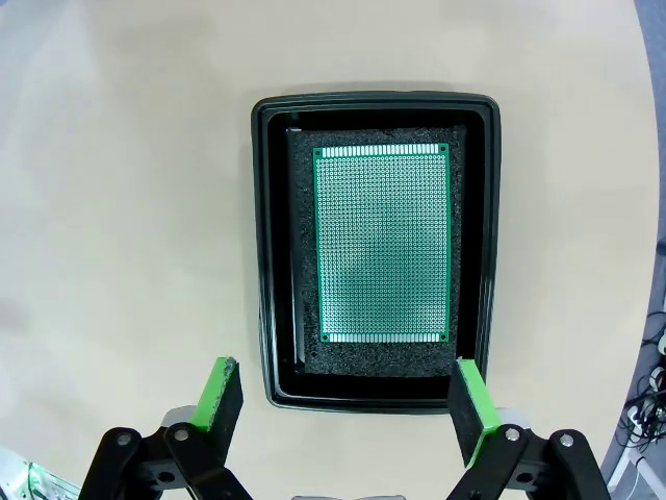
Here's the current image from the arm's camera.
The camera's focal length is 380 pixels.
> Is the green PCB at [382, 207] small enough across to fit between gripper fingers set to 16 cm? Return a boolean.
True
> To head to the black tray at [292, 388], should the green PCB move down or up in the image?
Down.
